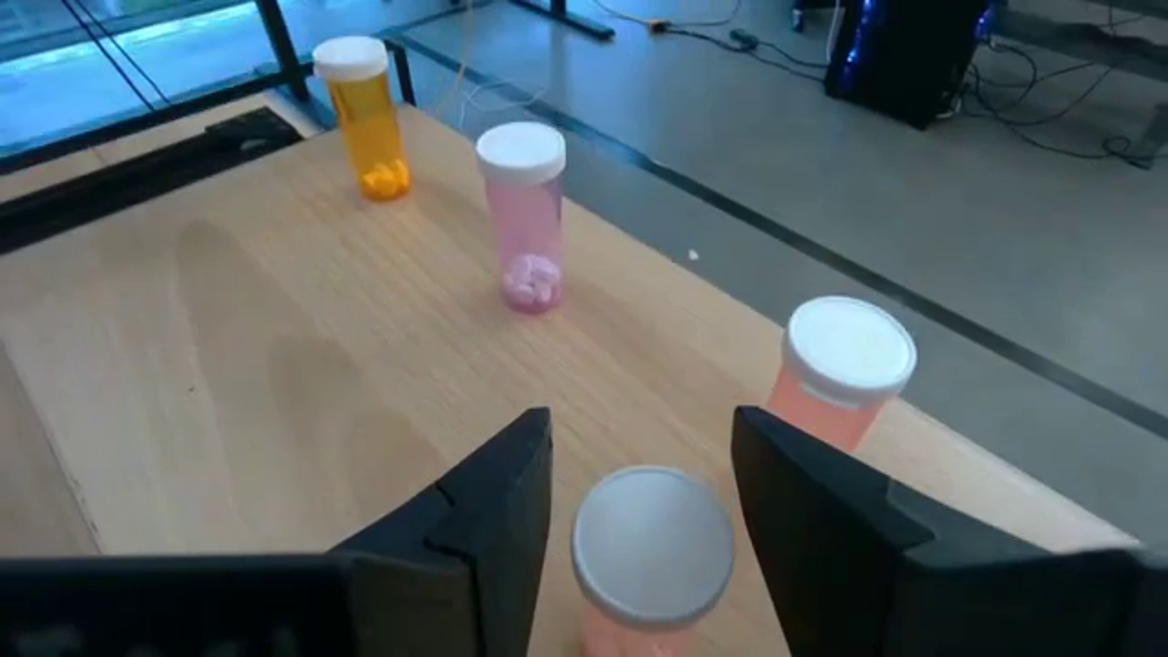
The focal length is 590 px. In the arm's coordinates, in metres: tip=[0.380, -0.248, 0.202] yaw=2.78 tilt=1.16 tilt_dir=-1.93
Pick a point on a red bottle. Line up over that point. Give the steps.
Red bottle: at (652, 559)
Going straight down, the gripper lands at: (636, 569)
Gap right in the picture ≈ -0.001 m
Gap up in the picture ≈ -0.025 m
Picture right, in the arm's axes = (cos(yaw), sin(yaw)) = (cos(2.78), sin(2.78)) = (-0.935, 0.354)
Picture up, in the arm's axes = (-sin(yaw), cos(yaw)) = (-0.354, -0.935)
Move = gap right × picture right + gap up × picture up = -0.001 × (-0.935, 0.354) + (-0.025) × (-0.354, -0.935) = (0.010, 0.023) m
New position = tip + move = (0.380, -0.248) + (0.010, 0.023) = (0.390, -0.225) m
Length of the move = √(0.010² + 0.023²) = 0.025 m
Lined up before moving (within 0.02 m)? 0.025 ≥ 0.02, so no
